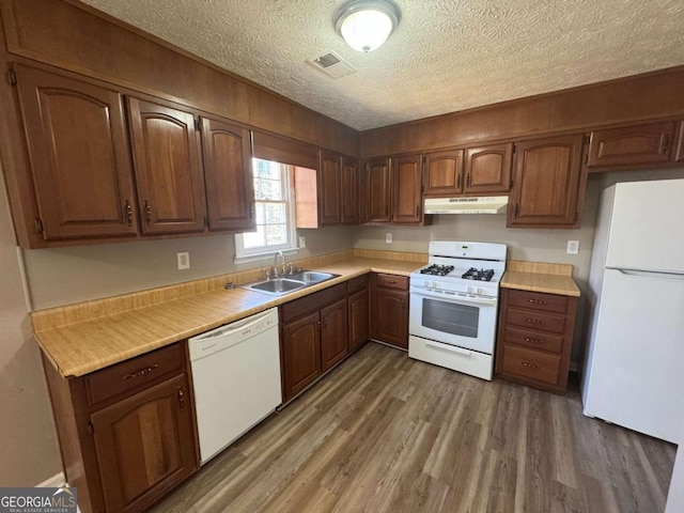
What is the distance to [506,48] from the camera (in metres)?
1.67

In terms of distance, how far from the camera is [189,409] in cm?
154

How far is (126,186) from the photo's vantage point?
4.82 ft

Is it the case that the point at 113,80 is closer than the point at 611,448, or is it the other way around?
the point at 113,80

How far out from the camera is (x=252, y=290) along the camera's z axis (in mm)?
2264

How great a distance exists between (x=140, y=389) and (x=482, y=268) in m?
2.89

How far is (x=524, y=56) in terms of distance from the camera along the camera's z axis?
1.75 m

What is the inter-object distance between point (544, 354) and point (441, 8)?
252 centimetres

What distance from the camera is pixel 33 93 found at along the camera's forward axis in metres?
1.19

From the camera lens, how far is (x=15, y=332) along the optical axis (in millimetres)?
1408

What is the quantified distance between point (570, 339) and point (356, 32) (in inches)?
102

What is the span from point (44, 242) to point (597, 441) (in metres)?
3.33

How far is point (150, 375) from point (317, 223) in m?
1.81

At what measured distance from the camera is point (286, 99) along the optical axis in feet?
7.68

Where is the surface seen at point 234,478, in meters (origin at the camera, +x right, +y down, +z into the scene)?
(-0.62, 1.29, 1.64)

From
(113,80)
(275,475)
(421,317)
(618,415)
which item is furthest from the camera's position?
(421,317)

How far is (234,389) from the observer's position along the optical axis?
5.75 feet

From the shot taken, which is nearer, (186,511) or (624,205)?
(186,511)

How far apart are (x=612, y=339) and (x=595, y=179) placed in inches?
53.5

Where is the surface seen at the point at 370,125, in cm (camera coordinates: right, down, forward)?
(31, -143, 310)

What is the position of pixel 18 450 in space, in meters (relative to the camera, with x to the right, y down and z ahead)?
(-1.67, 1.00, 1.46)

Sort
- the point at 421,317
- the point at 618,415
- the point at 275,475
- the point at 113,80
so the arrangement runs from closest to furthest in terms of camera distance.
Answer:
the point at 113,80, the point at 275,475, the point at 618,415, the point at 421,317
